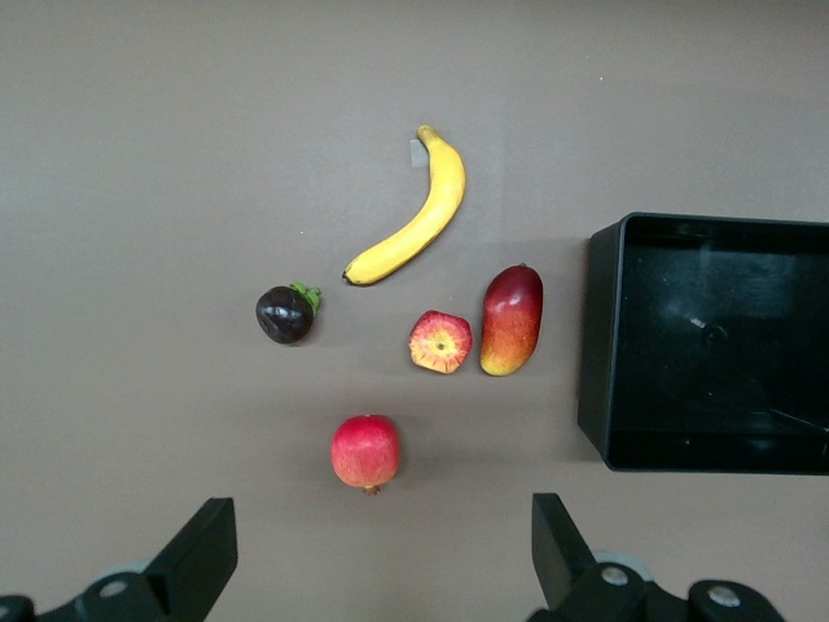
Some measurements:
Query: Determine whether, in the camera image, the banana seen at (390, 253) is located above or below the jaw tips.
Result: Above
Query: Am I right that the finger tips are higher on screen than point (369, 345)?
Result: No
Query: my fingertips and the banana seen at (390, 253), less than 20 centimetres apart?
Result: No
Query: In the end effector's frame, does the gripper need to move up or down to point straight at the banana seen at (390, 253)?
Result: Up
